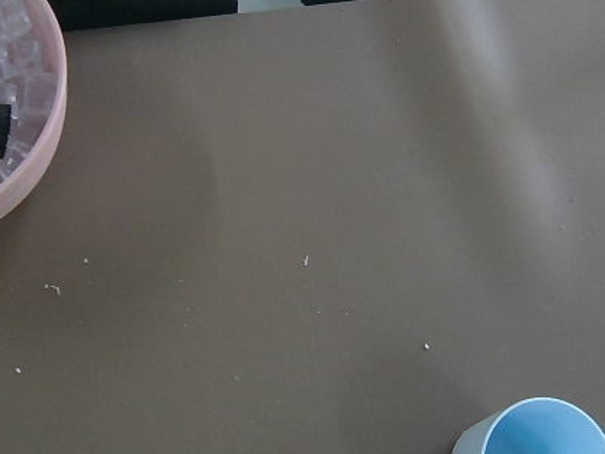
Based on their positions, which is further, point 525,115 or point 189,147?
point 525,115

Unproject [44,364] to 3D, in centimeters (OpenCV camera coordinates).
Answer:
(-16.2, 8.7, 42.3)

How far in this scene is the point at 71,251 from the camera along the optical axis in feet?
1.471

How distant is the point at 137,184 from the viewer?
0.468 meters

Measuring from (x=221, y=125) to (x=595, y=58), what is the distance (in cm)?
30.7

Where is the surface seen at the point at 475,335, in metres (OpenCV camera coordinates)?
(0.119, 0.075, 0.460)

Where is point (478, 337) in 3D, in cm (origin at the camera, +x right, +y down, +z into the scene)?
(12.1, 7.6, 46.0)

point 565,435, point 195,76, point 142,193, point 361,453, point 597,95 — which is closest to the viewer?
point 565,435

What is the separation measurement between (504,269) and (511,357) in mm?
63

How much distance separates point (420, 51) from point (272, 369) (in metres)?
0.271

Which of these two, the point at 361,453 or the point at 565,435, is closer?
the point at 565,435

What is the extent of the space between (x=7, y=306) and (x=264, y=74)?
0.242 metres

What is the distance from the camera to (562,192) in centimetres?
50.4

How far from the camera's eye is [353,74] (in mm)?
516

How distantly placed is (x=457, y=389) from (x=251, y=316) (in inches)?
5.74

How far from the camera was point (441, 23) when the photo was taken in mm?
540

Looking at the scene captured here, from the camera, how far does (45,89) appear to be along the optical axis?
422 millimetres

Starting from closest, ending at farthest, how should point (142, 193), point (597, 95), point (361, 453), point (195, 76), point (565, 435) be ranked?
point (565, 435) → point (361, 453) → point (142, 193) → point (195, 76) → point (597, 95)

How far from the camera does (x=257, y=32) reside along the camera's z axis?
1.704 ft

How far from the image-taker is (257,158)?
48.5 cm

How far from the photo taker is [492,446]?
1.429 feet

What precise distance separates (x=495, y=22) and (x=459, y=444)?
332 mm

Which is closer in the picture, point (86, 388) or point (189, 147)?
point (86, 388)
